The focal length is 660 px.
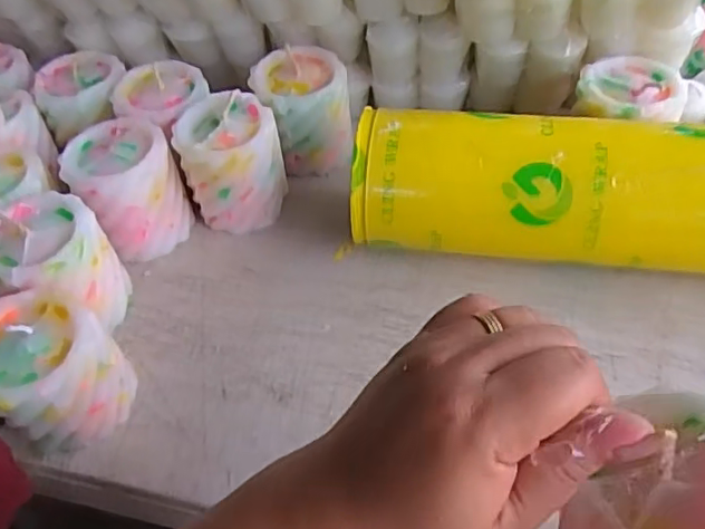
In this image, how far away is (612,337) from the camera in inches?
15.45

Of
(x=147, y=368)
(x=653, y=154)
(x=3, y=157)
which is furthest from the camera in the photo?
(x=3, y=157)

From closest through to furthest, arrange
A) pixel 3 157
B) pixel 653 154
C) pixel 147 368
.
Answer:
pixel 653 154 → pixel 147 368 → pixel 3 157

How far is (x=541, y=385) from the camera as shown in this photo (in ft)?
0.620

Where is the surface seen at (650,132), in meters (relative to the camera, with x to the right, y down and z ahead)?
(0.168, -0.074, 0.370)

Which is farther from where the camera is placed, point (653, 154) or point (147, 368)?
point (147, 368)

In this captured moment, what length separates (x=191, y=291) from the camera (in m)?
0.437

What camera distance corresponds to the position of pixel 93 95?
47.3cm

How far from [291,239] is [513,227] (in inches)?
6.21

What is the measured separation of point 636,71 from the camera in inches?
17.74

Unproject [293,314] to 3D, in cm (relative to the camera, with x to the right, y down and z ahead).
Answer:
(-3.7, 3.2, 41.9)

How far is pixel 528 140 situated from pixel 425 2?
0.471ft

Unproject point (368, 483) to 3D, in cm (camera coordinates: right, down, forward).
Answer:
(0.5, 6.9, 20.6)

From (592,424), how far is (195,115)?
339 mm

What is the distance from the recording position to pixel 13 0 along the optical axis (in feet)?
1.620

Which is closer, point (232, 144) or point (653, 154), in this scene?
point (653, 154)

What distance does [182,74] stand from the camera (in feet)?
1.579

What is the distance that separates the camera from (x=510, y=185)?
0.375 meters

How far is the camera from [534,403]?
188mm

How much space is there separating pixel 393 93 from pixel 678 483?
1.273ft

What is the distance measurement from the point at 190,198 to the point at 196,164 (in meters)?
0.044

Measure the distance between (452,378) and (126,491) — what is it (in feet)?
0.772

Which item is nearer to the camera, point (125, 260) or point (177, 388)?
point (177, 388)
